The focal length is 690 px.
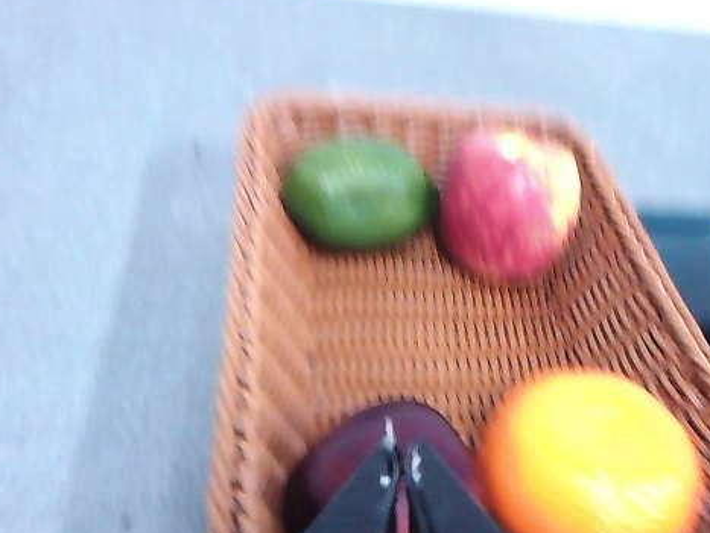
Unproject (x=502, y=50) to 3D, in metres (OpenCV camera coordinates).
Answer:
(0.134, -0.197, 0.631)

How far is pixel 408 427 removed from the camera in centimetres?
22.7

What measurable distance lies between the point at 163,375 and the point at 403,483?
9.22 inches

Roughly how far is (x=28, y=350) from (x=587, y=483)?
0.252 meters

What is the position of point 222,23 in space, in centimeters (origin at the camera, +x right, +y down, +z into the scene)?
(-11.1, -20.6, 61.0)

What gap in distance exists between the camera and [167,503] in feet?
0.908

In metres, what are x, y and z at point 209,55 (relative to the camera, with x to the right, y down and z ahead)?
(-0.114, -0.166, 0.564)

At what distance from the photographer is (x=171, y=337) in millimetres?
341

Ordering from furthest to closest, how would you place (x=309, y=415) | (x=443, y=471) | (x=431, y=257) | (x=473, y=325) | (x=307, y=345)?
(x=431, y=257) → (x=473, y=325) → (x=307, y=345) → (x=309, y=415) → (x=443, y=471)

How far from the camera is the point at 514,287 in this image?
372mm

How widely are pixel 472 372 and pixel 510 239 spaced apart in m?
0.068

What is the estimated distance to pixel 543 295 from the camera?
0.371 m

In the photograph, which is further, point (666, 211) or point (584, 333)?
point (666, 211)

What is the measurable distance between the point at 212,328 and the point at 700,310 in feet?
0.897

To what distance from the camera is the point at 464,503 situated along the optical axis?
0.098 m

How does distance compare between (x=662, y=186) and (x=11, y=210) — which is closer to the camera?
(x=11, y=210)

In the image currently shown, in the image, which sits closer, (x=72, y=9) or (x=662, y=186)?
(x=662, y=186)

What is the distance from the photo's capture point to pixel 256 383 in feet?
0.803

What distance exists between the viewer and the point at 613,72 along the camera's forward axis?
0.624 m

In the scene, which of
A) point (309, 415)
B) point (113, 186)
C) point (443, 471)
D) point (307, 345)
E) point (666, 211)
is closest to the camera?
point (443, 471)

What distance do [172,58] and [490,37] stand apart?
0.943 ft

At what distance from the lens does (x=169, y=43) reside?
572mm

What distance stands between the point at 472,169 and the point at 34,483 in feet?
0.770
